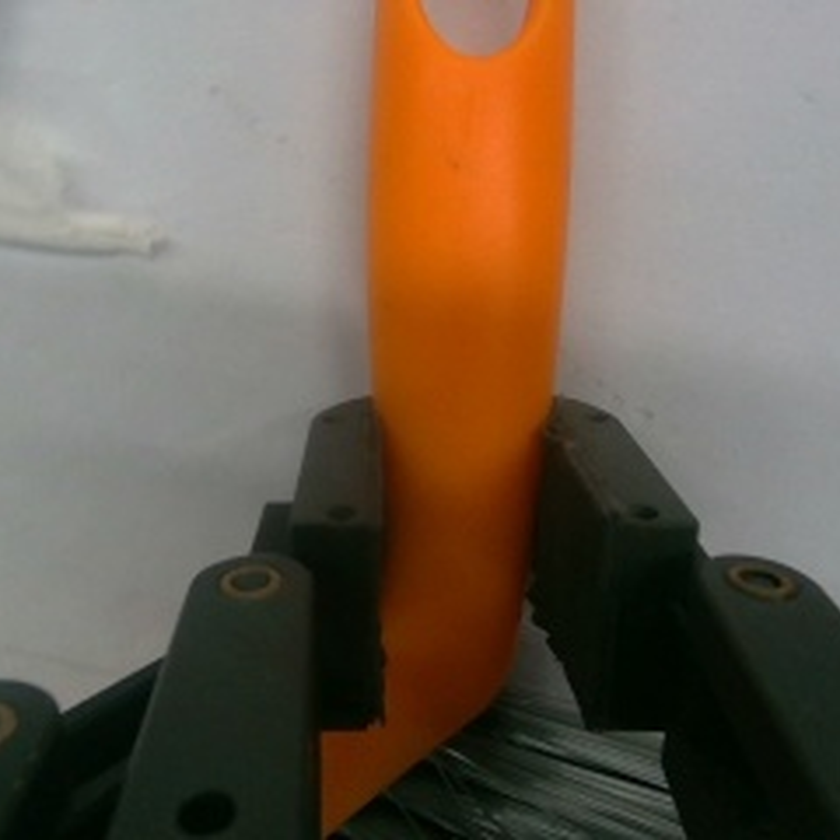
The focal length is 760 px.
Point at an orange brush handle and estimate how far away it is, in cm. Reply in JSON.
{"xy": [470, 260], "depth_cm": 8.0}
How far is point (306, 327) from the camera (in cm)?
10.9
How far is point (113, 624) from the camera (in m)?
0.114
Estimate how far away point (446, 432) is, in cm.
8.4
